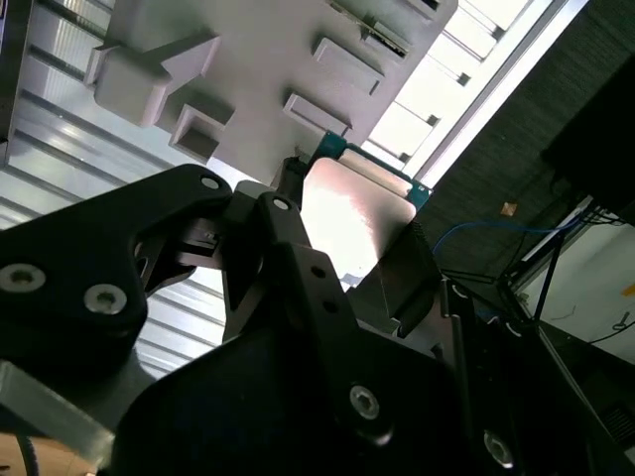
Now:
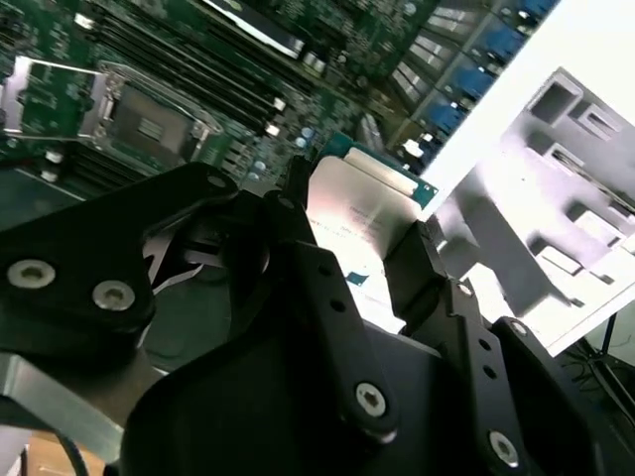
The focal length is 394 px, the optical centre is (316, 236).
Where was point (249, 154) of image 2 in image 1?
out of view
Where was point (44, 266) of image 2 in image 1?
on the gripper
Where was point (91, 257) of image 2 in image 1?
on the gripper
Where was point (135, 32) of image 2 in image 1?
out of view
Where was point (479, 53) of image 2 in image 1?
out of view
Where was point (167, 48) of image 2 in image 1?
out of view
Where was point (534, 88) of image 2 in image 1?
out of view
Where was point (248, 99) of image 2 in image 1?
out of view
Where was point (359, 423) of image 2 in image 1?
on the gripper
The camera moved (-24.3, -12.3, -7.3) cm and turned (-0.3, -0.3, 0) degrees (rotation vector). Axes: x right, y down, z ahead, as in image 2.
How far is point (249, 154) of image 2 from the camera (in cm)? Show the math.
In image 1: out of view, so can't triangulate
Depth by eye ≈ 33.1 cm
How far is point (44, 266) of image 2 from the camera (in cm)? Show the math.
In image 1: it moves with the camera, so can't triangulate
Depth by eye ≈ 6.4 cm
